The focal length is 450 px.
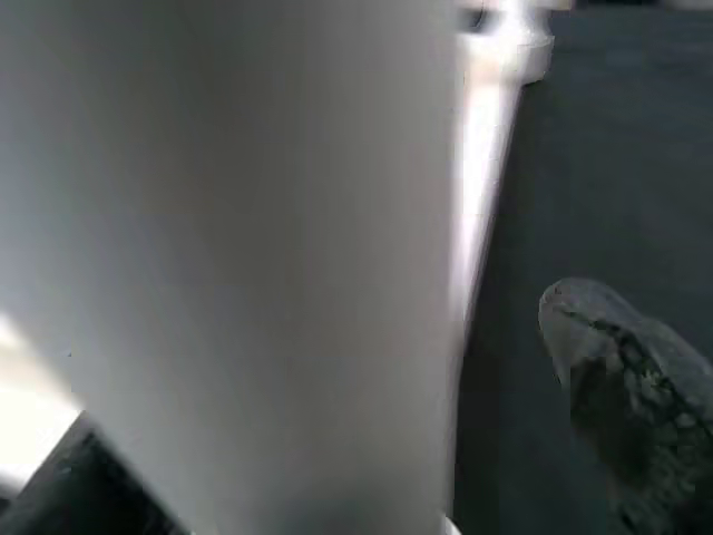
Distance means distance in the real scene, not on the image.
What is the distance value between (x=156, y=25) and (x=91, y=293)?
0.023 m

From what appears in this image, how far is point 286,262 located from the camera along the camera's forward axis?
3.8cm

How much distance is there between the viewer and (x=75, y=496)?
2.02 inches

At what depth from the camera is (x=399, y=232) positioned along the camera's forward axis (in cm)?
4.2

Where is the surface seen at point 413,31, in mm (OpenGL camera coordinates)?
(5, 20, -39)

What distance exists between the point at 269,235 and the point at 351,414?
0.072 feet

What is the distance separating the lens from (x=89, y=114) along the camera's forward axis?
44mm

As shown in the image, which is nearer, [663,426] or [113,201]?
[113,201]

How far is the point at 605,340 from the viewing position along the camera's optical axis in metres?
0.071

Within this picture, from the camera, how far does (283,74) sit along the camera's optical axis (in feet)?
0.108

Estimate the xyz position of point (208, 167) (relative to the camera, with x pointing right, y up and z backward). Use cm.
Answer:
(-1.1, 0.7, -3.4)

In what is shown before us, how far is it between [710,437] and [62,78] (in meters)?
0.090

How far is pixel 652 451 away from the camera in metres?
0.061

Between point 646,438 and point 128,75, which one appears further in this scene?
point 646,438

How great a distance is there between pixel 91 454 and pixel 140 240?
0.099ft

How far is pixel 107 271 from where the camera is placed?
0.128 ft

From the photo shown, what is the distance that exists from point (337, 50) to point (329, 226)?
1.4 cm

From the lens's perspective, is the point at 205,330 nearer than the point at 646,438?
Yes

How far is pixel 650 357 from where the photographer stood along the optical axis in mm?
61

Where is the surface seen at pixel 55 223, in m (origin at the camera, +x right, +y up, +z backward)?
(-0.033, 0.004, -0.050)
